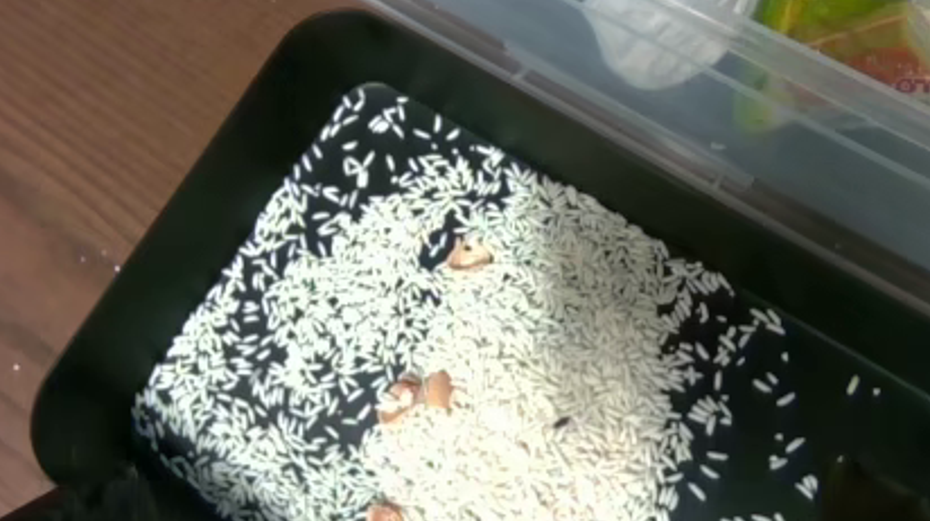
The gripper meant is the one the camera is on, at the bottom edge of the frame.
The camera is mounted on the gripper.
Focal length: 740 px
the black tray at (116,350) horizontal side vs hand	left
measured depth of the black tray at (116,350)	0.26m
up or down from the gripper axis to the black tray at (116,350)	down
